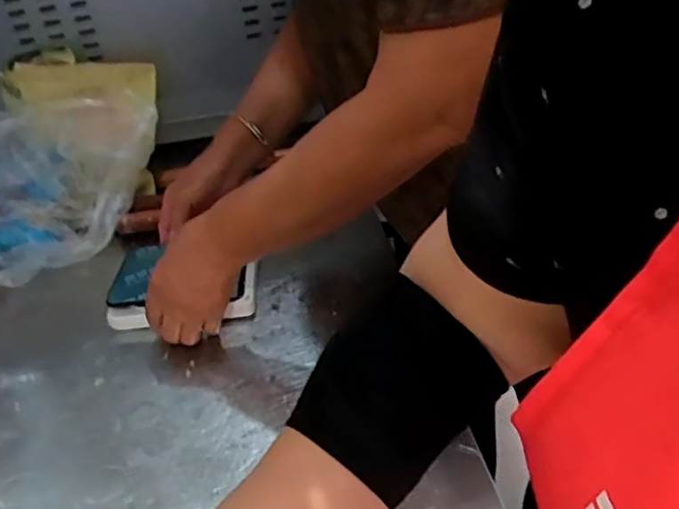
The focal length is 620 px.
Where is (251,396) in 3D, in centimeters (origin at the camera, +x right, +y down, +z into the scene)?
(-8.9, 14.4, 61.8)

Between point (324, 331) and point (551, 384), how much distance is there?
1.533 feet

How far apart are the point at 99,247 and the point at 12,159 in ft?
0.571

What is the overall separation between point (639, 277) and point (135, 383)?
566 mm

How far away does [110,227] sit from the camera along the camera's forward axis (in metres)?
0.818

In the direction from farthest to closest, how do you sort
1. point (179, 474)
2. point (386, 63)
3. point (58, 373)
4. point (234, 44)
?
point (234, 44), point (58, 373), point (179, 474), point (386, 63)

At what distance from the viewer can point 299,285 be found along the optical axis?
764mm

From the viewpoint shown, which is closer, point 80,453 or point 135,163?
point 80,453

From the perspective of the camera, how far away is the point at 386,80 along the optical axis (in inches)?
18.34

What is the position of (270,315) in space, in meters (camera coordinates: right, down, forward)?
(-0.080, 0.071, 0.707)

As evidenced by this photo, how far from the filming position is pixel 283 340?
0.674 m

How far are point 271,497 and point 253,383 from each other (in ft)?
1.051

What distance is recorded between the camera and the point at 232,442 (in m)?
0.566

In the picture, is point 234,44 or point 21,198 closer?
point 21,198

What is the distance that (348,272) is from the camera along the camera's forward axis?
30.21 inches

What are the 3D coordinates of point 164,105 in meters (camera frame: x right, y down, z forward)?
(-0.268, -0.227, 0.931)

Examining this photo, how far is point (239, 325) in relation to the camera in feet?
2.284

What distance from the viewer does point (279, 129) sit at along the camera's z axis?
787 millimetres

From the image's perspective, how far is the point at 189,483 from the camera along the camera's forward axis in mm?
533

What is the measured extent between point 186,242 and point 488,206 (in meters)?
0.388

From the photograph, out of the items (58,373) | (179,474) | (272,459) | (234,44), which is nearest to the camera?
(272,459)

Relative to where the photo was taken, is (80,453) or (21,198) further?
(21,198)

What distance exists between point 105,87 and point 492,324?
0.705m
